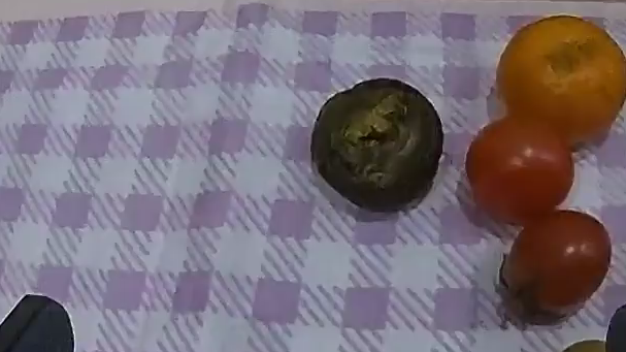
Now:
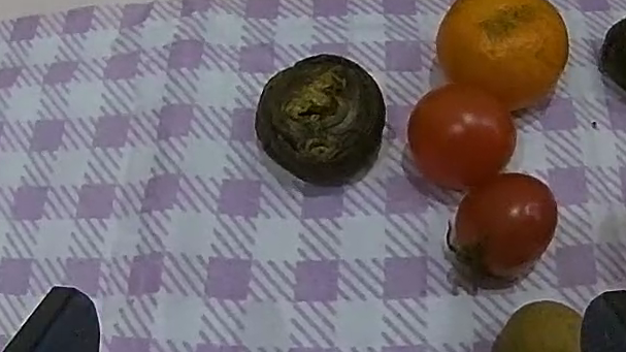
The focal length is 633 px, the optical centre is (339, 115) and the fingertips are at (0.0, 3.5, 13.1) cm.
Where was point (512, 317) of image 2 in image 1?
out of view
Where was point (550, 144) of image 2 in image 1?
[604, 180]
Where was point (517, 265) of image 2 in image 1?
[567, 303]
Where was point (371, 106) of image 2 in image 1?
[431, 134]
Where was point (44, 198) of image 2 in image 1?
[88, 206]
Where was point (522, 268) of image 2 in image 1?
[572, 306]
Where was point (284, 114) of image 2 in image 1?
[343, 137]
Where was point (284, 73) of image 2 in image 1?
[343, 95]
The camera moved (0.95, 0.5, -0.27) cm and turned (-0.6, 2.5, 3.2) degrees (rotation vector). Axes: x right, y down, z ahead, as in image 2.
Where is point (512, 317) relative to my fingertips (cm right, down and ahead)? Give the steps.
Same point in image 1: out of view, so can't triangulate
Depth ≈ 15.5 cm
Right of the camera ≈ 4.5 cm
Down from the camera ≈ 5.3 cm
Offset = (right, down, depth) − fingertips = (4.5, 5.3, 15.5) − (0.0, 3.5, 13.1) = (4.5, 1.8, 2.4) cm
Between the fingers? no
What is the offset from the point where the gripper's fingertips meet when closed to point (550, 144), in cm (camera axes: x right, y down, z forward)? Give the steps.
Same point in image 1: (604, 180)
Lens distortion: too large to triangulate
Depth ≈ 19.7 cm
Right of the camera ≈ 6.8 cm
Down from the camera ≈ 0.9 cm
Offset = (right, down, depth) − fingertips = (6.8, 0.9, 19.7) − (0.0, 3.5, 13.1) = (6.8, -2.6, 6.6) cm
Between the fingers? no
